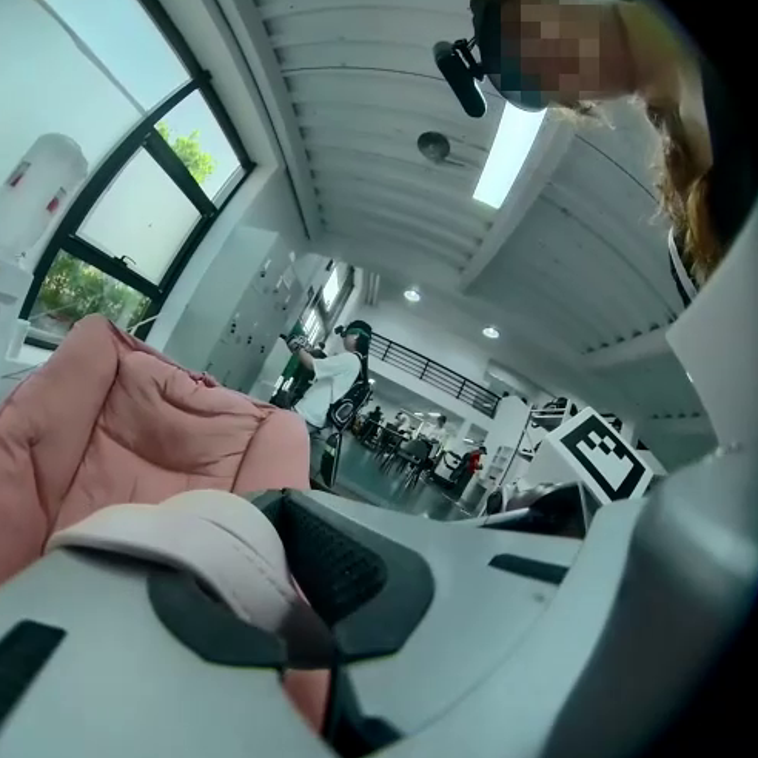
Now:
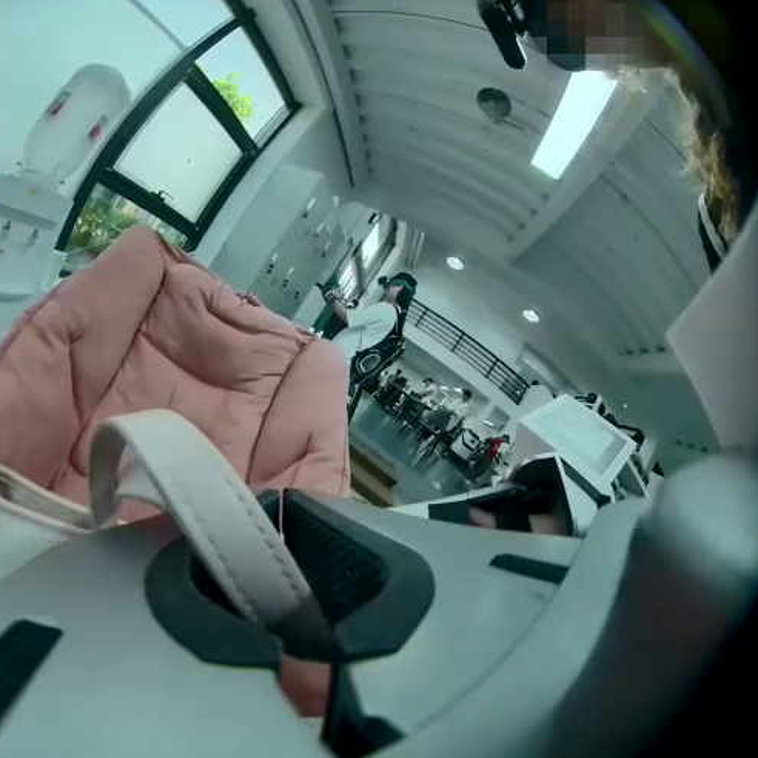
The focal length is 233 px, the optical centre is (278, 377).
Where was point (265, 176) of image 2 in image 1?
[224, 237]
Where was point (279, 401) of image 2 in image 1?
[242, 479]
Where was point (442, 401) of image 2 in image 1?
[419, 427]
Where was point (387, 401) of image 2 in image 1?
[365, 436]
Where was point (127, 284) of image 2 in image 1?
[80, 382]
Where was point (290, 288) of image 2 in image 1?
[255, 344]
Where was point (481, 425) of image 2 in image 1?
[461, 444]
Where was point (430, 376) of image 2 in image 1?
[403, 407]
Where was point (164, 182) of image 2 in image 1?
[126, 247]
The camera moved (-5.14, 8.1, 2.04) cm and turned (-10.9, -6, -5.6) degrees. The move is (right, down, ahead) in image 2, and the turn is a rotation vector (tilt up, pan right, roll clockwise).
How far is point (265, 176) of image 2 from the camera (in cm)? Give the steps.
In image 1: (224, 237)
Lens distortion: too large to triangulate
Depth ≈ 156.1 cm
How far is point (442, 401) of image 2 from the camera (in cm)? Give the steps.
In image 1: (419, 427)
Lens distortion: too large to triangulate
Depth ≈ 393.3 cm
